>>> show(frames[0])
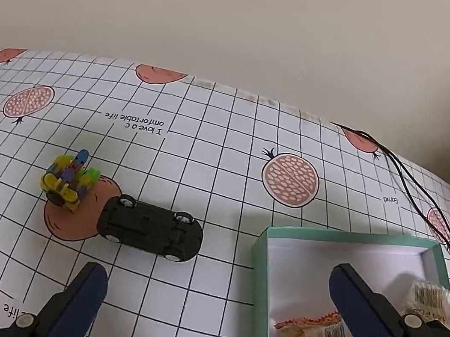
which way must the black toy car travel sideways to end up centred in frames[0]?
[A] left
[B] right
B
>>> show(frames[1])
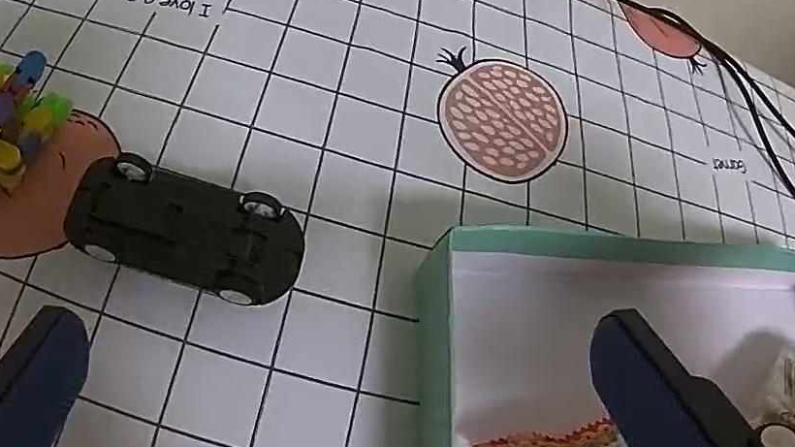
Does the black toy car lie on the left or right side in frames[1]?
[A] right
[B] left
B
